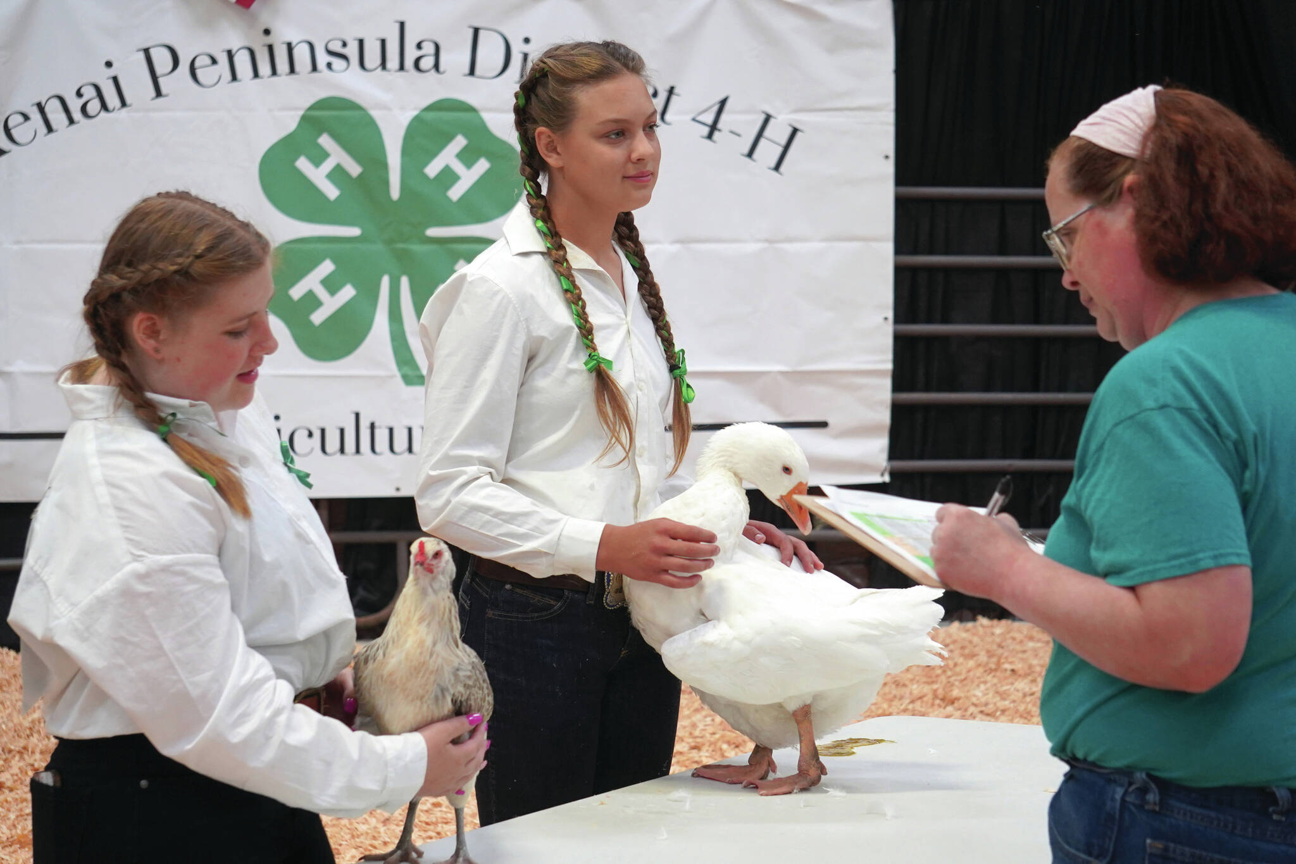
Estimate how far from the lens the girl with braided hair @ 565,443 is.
2.60 m

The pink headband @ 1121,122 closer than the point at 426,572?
yes

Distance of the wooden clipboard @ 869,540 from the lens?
2.14 m

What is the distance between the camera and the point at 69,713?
2.01 m

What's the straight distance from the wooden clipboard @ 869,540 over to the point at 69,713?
0.96 m

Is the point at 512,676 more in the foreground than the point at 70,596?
no

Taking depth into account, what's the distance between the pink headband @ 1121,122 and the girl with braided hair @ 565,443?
1.00 m

